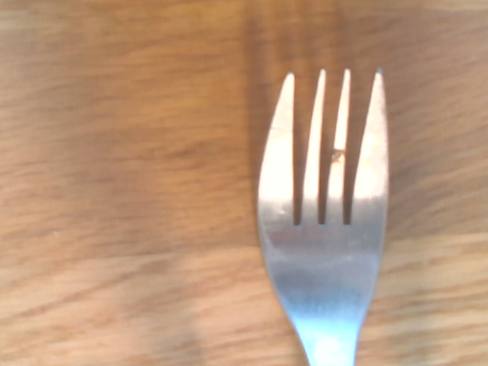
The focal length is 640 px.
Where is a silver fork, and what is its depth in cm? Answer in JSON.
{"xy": [323, 259], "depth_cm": 14.1}
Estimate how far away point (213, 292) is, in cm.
14.1
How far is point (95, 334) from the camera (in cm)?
14.0
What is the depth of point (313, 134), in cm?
14.2
